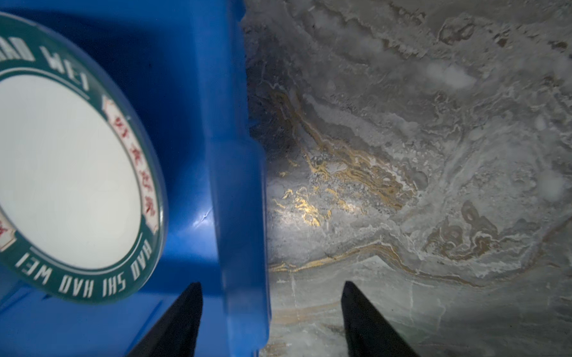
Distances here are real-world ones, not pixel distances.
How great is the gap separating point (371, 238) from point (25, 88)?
10.40 inches

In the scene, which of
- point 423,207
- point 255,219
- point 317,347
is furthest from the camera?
point 317,347

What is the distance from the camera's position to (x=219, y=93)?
71 mm

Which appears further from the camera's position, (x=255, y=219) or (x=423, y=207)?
(x=423, y=207)

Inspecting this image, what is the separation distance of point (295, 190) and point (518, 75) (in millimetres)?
168

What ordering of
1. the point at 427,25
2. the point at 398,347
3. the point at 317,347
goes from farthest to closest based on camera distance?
1. the point at 317,347
2. the point at 427,25
3. the point at 398,347

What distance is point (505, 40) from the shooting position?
148mm

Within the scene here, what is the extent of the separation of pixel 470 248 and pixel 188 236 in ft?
0.794

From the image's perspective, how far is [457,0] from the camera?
142 mm

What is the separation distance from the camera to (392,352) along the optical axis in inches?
2.51

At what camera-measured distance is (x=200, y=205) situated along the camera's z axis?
0.186 meters

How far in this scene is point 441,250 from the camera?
192 mm

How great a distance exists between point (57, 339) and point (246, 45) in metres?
0.271

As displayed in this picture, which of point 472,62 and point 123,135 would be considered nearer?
point 123,135

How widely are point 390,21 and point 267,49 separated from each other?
8.4 cm

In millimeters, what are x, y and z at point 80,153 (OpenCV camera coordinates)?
(-136, -15, 132)

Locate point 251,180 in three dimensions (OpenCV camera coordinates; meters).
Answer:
(-0.013, 0.001, 0.081)

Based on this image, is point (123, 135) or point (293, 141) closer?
point (123, 135)

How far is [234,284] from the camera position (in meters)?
0.091

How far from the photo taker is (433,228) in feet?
0.612

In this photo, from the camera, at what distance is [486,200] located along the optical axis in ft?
0.585

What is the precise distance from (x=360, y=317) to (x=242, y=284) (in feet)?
0.154

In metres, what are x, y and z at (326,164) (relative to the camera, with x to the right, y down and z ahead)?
(0.031, -0.011, 0.174)
